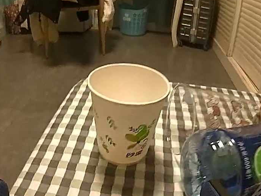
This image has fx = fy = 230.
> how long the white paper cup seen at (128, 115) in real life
0.093 metres.
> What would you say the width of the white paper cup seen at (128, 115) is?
0.059 metres.
